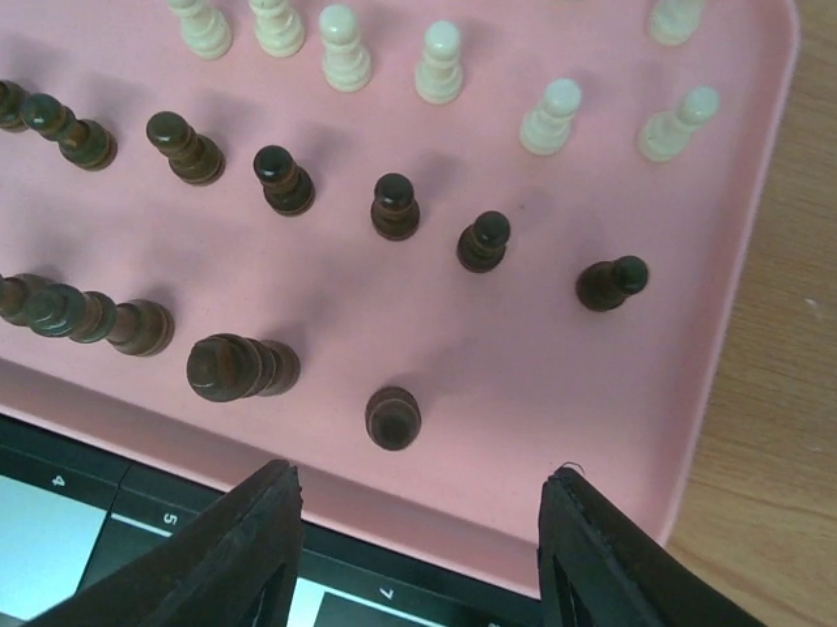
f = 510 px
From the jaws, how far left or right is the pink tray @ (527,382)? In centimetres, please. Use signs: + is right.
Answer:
3.2
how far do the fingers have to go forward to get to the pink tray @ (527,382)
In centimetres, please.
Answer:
6.6
